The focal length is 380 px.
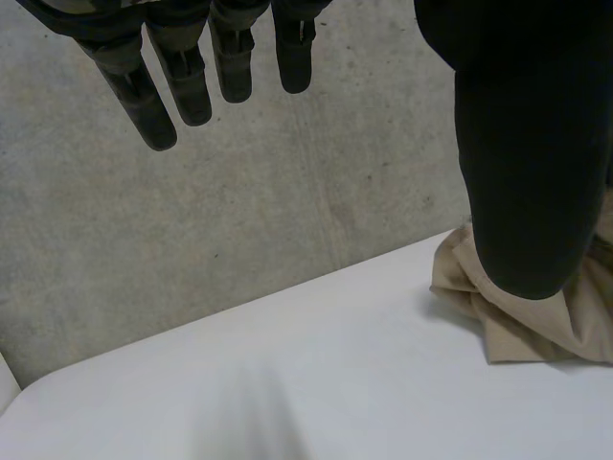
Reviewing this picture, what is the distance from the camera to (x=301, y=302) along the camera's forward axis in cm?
64.8

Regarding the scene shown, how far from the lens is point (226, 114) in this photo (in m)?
0.616

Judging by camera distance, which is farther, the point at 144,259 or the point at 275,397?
the point at 144,259

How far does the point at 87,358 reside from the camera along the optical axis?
0.627 m

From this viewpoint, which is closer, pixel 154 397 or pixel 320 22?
pixel 154 397

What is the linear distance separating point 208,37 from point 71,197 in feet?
1.076

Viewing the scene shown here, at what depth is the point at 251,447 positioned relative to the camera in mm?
414

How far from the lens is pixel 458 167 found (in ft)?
2.470

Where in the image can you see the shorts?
(522, 321)

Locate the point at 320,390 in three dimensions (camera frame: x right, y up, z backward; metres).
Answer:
(0.016, -0.198, -0.471)

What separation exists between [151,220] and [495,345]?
0.532m

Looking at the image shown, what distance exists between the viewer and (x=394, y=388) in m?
0.450

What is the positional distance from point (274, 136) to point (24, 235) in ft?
1.376

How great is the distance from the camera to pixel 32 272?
58.3 cm

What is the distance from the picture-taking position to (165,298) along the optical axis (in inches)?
25.44

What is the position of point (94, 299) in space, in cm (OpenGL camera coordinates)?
(-35.1, -10.9, -61.5)

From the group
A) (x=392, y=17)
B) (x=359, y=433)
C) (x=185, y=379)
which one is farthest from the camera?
(x=392, y=17)

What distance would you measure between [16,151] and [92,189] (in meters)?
0.110
